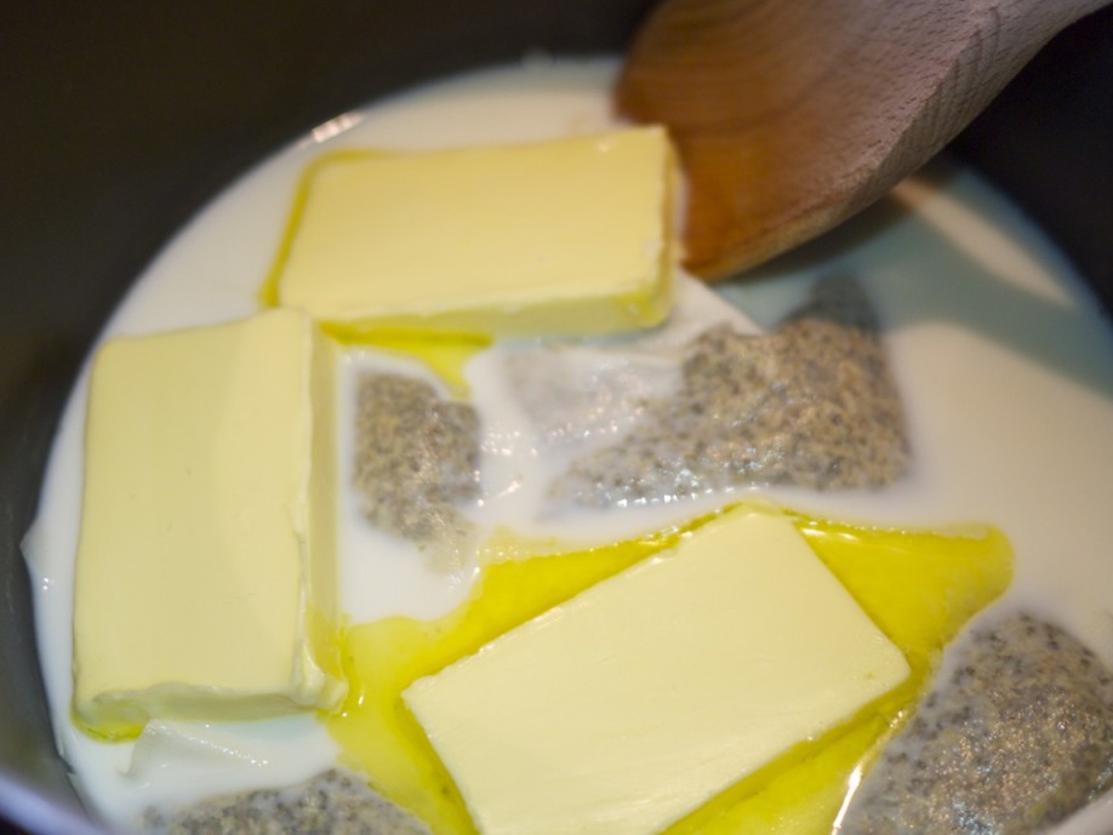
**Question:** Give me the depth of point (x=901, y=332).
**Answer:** 12.4 in, roughly.

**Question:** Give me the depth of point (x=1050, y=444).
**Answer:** 11.9 in, roughly.

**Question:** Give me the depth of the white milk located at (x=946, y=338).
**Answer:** 12.3 in, roughly.

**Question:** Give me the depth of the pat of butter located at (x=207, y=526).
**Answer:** 11.0 in, roughly.

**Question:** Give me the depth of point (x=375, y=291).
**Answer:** 12.0 in, roughly.

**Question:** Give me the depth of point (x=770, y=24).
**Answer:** 12.4 in, roughly.

